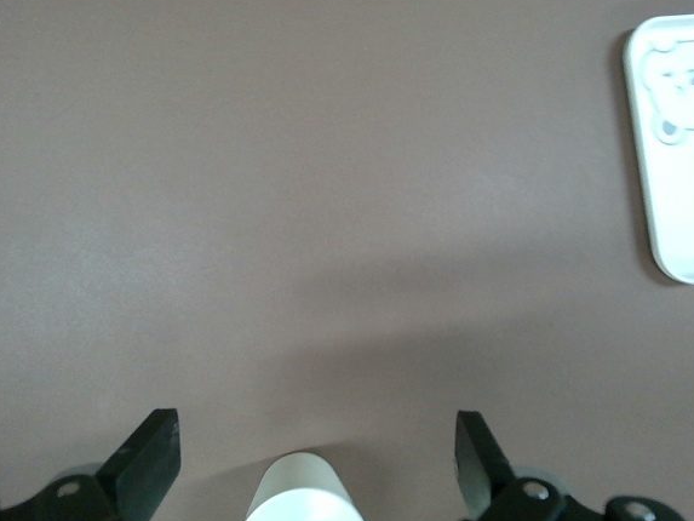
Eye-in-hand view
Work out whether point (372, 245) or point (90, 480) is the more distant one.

point (372, 245)

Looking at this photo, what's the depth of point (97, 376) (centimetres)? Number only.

33

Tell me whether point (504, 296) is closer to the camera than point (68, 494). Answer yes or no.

No.

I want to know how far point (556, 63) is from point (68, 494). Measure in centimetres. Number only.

42

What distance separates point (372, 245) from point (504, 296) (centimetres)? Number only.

11

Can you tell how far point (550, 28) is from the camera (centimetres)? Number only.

38

